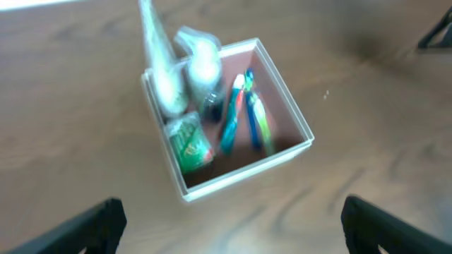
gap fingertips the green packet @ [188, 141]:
28.1cm
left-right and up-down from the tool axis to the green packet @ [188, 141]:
6.2cm to the left, 11.0cm down
